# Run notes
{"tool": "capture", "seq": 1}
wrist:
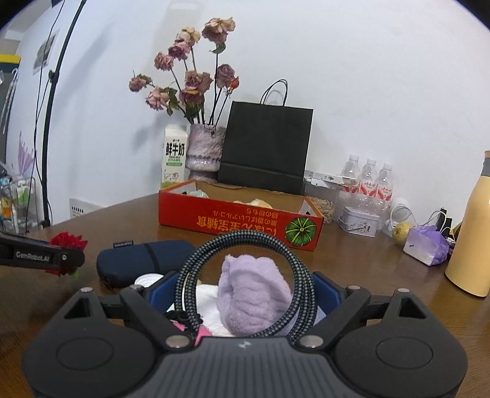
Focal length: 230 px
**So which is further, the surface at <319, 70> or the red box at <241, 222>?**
The surface at <319, 70> is farther.

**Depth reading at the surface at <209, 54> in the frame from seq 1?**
The depth is 0.685 m.

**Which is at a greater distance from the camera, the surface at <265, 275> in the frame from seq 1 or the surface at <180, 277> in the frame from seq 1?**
The surface at <265, 275> in the frame from seq 1, it's more distant.

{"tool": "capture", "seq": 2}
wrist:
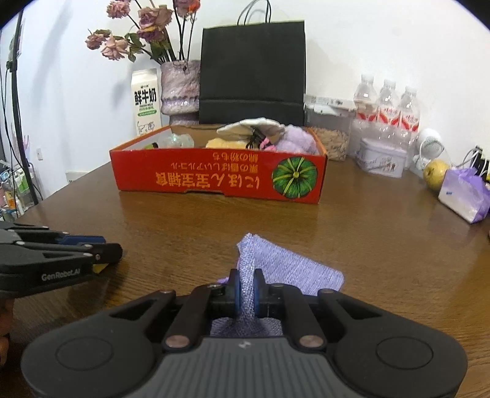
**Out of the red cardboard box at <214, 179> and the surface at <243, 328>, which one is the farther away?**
The red cardboard box at <214, 179> lies farther out.

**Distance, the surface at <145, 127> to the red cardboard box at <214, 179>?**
Straight line: 0.368 m.

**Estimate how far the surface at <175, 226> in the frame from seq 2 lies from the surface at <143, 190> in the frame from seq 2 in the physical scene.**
Just about 0.124 m.

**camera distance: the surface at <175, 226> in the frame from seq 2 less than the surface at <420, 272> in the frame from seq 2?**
nope

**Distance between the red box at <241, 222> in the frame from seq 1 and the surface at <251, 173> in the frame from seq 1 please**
Estimated: 0.270 m.

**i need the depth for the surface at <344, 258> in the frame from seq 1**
0.415 m or so.

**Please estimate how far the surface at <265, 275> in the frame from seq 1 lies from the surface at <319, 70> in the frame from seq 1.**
Looks like 0.735 m.

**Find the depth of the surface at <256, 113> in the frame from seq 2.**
It's about 0.475 m away.

